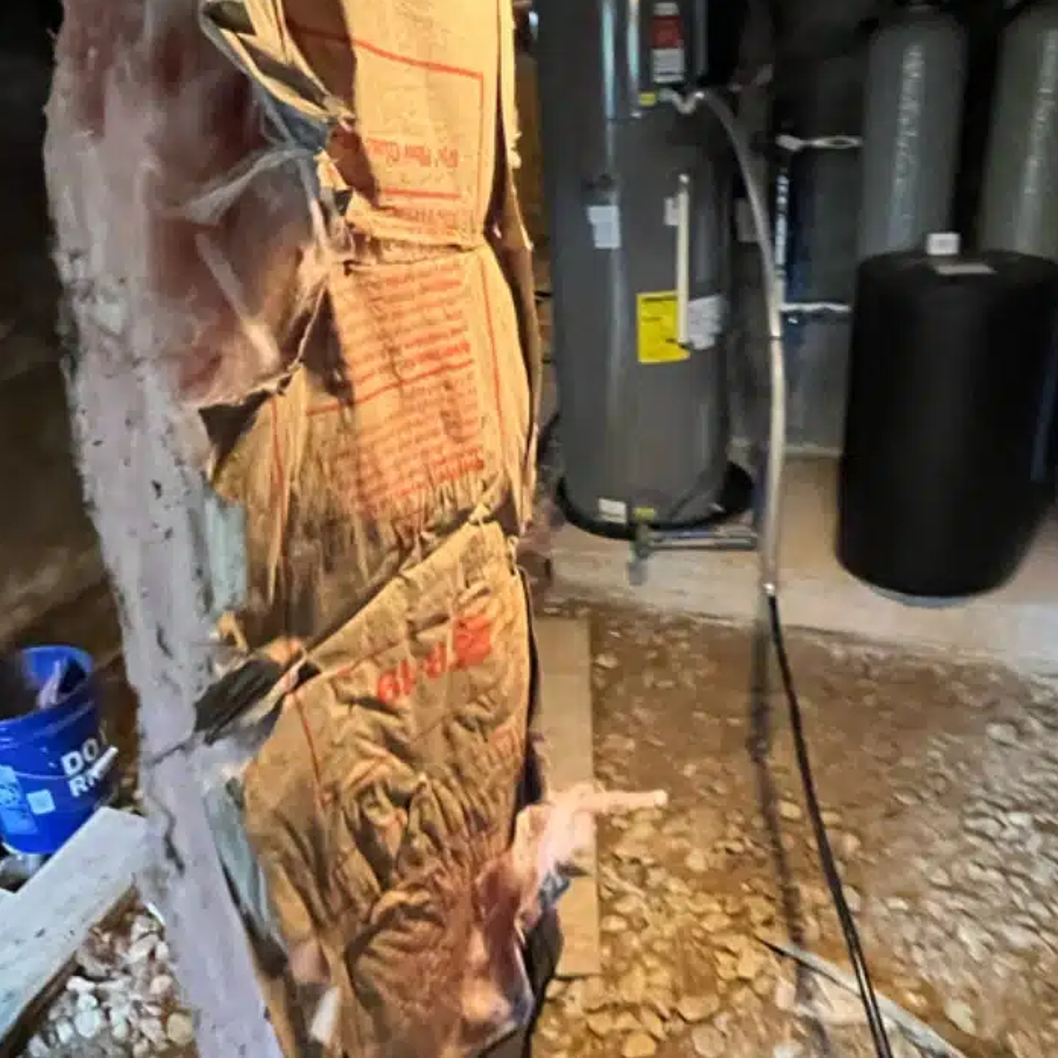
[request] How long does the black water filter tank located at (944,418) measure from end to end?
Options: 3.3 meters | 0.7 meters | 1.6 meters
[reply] 0.7 meters
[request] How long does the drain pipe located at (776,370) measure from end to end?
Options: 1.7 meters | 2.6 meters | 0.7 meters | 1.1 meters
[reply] 1.1 meters
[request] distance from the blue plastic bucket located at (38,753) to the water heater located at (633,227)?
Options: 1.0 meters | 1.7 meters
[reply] 1.7 meters
